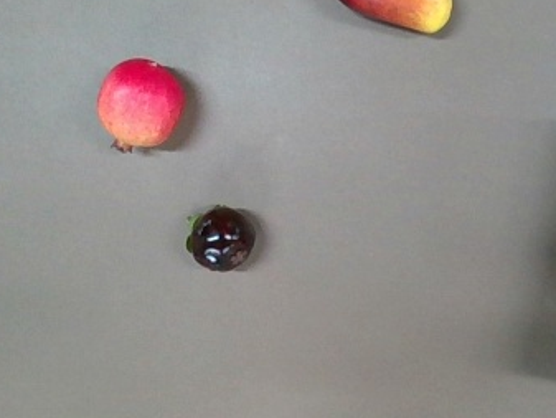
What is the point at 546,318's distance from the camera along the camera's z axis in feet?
1.957

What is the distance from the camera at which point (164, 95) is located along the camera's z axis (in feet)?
1.928

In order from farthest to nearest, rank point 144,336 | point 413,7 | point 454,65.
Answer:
point 144,336 > point 454,65 > point 413,7

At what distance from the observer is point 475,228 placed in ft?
1.969

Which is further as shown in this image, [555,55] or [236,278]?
[236,278]

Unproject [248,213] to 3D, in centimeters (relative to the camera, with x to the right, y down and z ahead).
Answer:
(-2.8, 0.5, 64.0)

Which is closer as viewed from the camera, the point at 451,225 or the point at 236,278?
the point at 451,225

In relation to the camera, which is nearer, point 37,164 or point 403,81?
point 403,81

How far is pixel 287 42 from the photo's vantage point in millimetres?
614

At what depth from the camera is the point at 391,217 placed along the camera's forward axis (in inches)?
24.16

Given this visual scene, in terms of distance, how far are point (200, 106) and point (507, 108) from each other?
0.960ft

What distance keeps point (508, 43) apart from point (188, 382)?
461 mm

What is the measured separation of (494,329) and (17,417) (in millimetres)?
513

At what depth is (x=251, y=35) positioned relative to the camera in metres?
0.620

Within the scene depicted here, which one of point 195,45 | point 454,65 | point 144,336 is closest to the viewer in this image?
point 454,65

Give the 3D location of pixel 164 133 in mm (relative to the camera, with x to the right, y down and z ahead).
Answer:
(-101, -68, 600)

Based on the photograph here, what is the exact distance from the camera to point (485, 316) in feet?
1.991

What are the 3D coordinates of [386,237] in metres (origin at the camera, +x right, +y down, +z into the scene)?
(0.107, 0.027, 0.617)

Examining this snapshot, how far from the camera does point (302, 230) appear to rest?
24.85 inches

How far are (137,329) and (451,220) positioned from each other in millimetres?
338

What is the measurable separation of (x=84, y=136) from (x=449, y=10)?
1.215ft

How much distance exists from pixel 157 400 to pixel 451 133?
1.334 ft

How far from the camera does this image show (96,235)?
0.671 m
